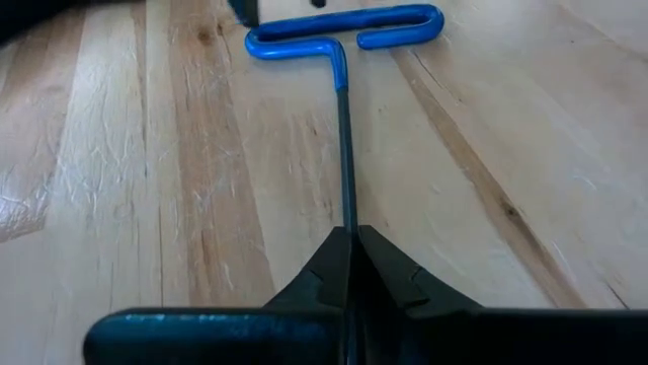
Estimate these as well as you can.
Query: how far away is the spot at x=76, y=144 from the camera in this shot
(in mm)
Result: 159 mm.
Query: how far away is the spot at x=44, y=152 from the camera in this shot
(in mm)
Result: 159 mm.
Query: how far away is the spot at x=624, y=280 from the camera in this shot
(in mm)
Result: 98 mm.
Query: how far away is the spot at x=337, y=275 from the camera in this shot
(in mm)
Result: 71 mm.
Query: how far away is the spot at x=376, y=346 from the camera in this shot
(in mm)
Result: 79 mm.
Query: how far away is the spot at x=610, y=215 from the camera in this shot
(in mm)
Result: 109 mm.
